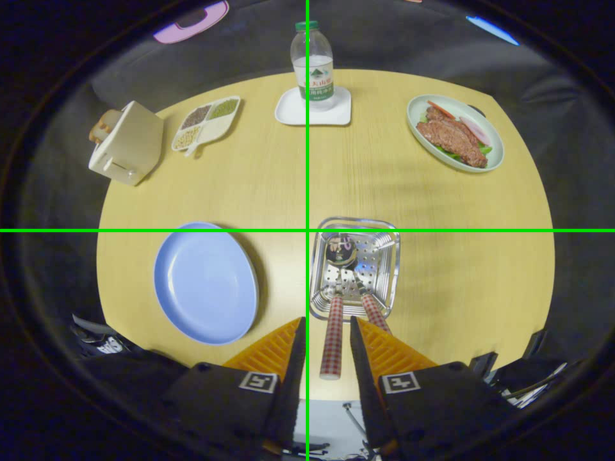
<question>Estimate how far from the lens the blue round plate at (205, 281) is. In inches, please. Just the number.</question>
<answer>11.7</answer>
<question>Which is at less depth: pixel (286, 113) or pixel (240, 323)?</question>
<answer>pixel (240, 323)</answer>
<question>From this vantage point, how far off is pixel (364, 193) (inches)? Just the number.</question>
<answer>11.5</answer>
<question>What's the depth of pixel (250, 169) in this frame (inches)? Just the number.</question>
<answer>13.1</answer>
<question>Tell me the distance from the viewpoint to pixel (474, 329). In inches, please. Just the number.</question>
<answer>8.4</answer>
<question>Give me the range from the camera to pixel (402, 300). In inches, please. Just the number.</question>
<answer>9.8</answer>
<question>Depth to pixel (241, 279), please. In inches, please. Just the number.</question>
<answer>11.1</answer>
